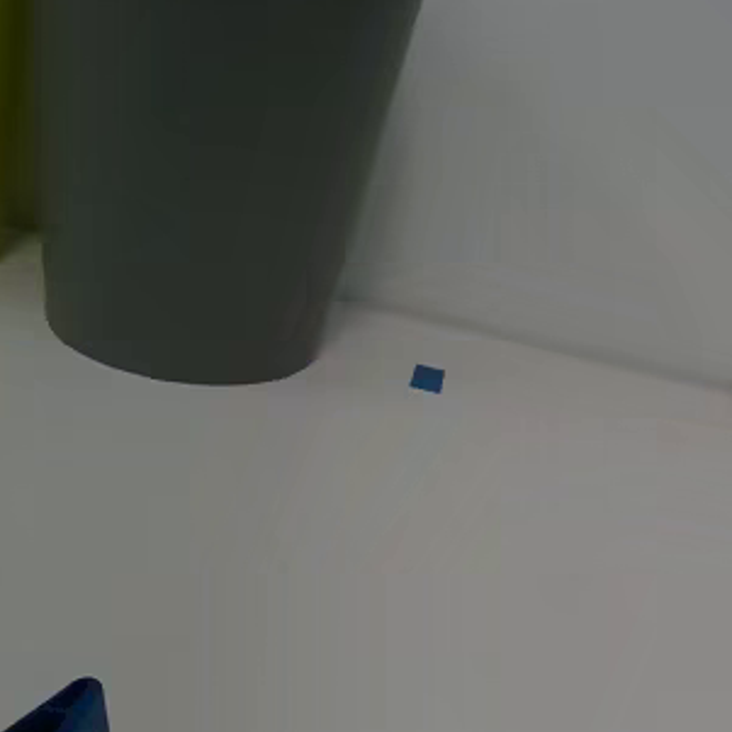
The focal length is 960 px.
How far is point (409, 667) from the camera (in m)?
0.341
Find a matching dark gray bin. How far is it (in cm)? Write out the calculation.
Location: (207, 134)
Endpoints: (35, 103), (362, 188)
Apparent size = sqrt((362 - 35)**2 + (188 - 103)**2) = 338 px
Real size ~ 16.5 cm
Distance from the camera = focal length * real size / apparent size = 960 * 16.5 / 338 = 46.9 cm
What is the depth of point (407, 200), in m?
0.653
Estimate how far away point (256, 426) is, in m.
0.479
